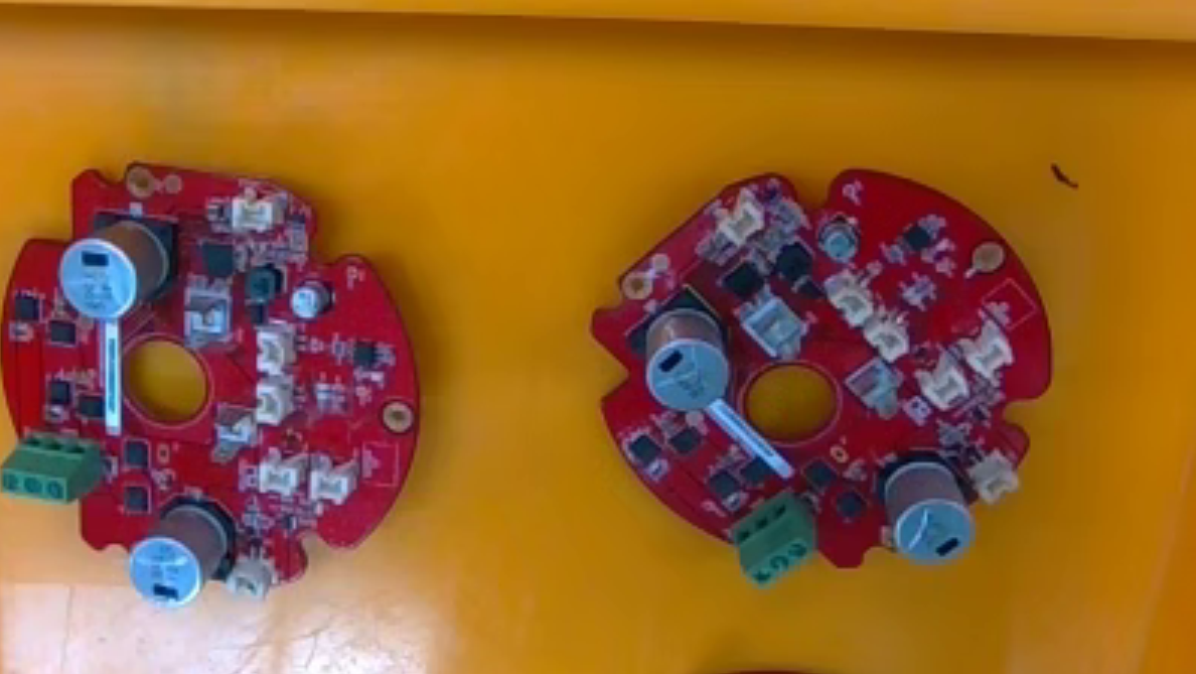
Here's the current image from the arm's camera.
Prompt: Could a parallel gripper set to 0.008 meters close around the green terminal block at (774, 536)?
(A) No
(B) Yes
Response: A

